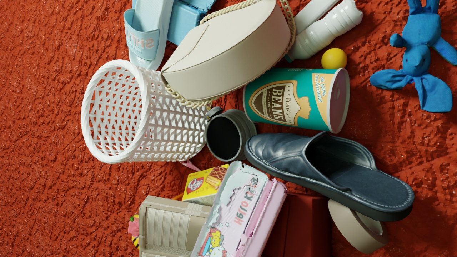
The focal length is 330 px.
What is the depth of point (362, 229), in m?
0.472
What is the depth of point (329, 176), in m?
0.452
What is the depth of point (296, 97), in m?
0.487
